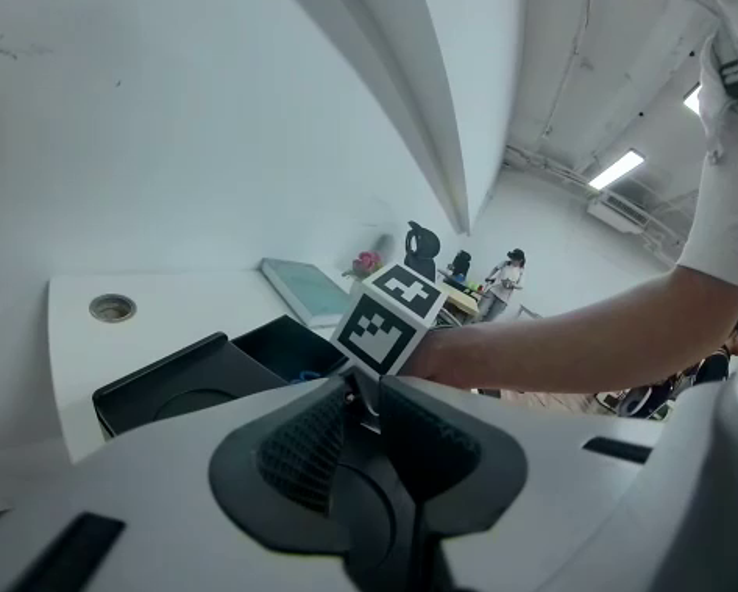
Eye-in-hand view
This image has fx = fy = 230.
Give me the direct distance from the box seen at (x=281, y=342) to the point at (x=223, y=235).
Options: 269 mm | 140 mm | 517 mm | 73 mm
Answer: 269 mm
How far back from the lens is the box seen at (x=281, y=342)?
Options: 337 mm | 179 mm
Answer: 337 mm
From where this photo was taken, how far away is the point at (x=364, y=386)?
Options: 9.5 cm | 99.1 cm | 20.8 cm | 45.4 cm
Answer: 20.8 cm
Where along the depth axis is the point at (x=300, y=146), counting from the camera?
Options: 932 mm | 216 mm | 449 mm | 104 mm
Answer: 449 mm
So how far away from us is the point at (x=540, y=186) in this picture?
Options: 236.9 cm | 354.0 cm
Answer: 354.0 cm
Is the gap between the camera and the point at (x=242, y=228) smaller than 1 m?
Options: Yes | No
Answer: Yes
